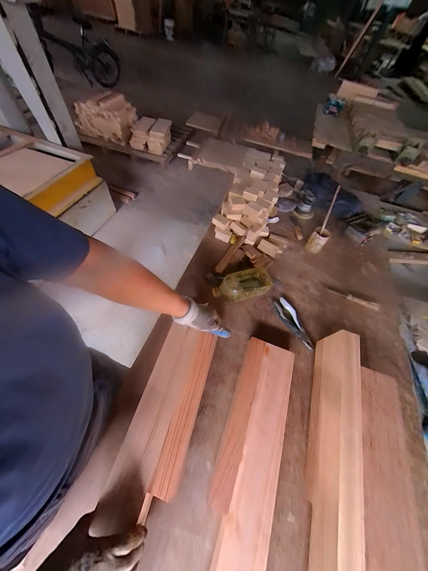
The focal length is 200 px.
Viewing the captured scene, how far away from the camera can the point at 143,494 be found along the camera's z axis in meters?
0.38

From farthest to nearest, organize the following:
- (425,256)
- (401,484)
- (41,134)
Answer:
(425,256), (41,134), (401,484)

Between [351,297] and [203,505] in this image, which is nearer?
[203,505]

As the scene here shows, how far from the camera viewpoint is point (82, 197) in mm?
1539

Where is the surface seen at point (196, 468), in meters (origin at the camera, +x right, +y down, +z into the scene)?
(-0.040, 0.430, 0.469)

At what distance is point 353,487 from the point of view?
0.38 m

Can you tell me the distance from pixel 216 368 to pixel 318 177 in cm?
110.7

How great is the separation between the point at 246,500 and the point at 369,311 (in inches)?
26.99

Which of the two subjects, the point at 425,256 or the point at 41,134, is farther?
the point at 425,256

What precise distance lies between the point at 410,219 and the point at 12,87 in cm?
334.3

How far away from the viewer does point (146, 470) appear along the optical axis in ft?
1.33

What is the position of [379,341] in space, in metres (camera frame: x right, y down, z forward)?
(0.553, 0.188, 0.667)

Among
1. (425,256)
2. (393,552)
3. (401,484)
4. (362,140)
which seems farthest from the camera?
(425,256)

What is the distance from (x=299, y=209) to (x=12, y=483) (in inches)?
45.83

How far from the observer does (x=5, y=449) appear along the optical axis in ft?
0.62

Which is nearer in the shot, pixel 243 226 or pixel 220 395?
pixel 220 395

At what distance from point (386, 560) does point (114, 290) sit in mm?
683

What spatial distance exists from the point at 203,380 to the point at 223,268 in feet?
1.32

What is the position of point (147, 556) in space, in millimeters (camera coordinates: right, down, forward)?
(-131, 534, 393)

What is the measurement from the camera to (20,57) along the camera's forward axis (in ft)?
3.75

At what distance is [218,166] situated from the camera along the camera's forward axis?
219.1 centimetres

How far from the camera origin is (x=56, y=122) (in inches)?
56.31

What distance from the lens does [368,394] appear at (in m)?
0.51
